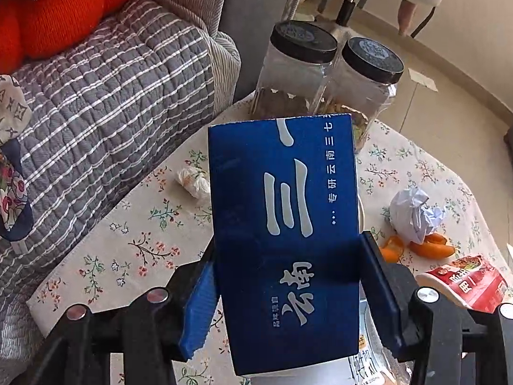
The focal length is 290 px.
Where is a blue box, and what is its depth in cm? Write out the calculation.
Location: (284, 178)
Endpoints: (216, 249), (359, 240)
Size in pixels = sqrt((359 - 216)**2 + (249 - 240)**2) = 143 px
True size ~ 5.4 cm
Distance = focal length * true size / size in pixels = 290 * 5.4 / 143 = 11.0 cm
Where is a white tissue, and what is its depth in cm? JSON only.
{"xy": [412, 218], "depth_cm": 35.5}
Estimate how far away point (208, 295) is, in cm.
8.9
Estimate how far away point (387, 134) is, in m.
0.532
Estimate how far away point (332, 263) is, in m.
0.105
